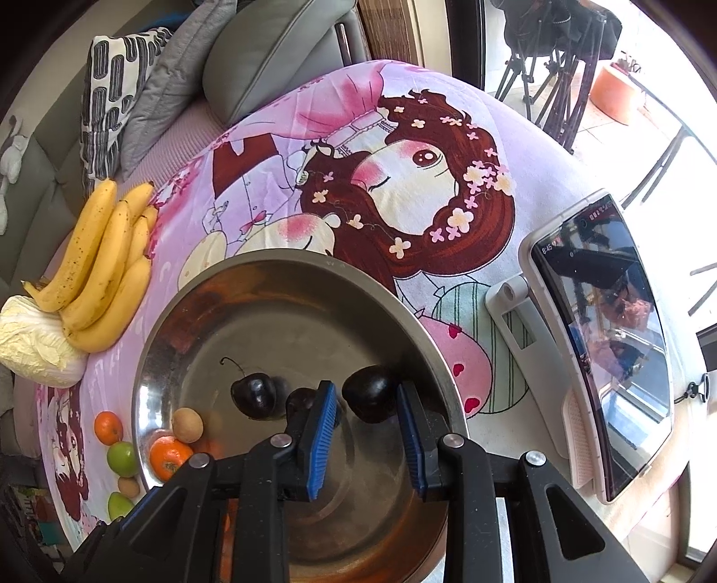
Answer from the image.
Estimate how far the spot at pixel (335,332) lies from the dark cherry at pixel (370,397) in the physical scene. The dark cherry at pixel (370,397) and the spot at pixel (335,332) are 5.1 cm apart.
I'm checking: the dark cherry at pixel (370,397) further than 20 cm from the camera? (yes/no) No.
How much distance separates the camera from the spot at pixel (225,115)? The distance from the camera to the spot at pixel (225,115) is 28.5 cm.
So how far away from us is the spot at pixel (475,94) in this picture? The range from the camera to the spot at pixel (475,94) is 19.4 cm.
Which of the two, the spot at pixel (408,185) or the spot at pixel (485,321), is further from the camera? Out of the spot at pixel (408,185) and the spot at pixel (485,321), the one further from the camera is the spot at pixel (408,185).
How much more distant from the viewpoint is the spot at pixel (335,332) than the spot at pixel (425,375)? From the camera, the spot at pixel (335,332) is more distant than the spot at pixel (425,375) by 4.2 cm.
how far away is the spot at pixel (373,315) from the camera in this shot The camera is separated from the spot at pixel (373,315) by 13.5 cm.
